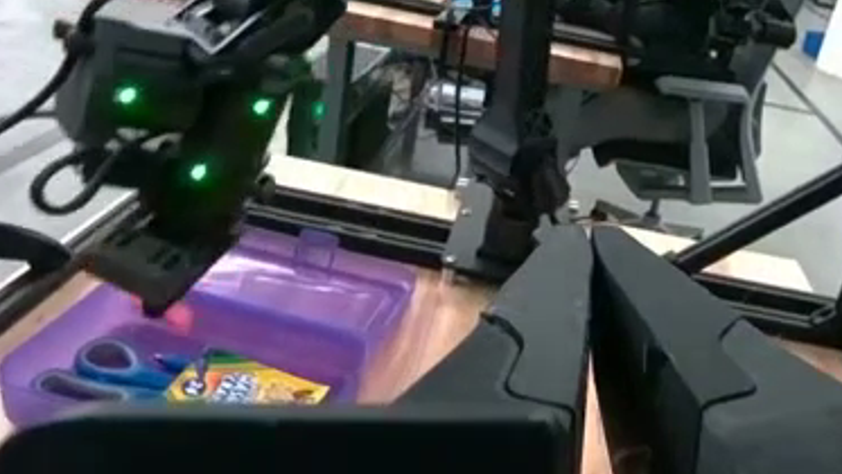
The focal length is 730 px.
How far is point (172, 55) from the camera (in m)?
0.43
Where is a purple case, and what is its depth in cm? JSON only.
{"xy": [294, 305], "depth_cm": 61.3}
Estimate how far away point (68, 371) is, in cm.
49.4
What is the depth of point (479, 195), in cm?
85.3
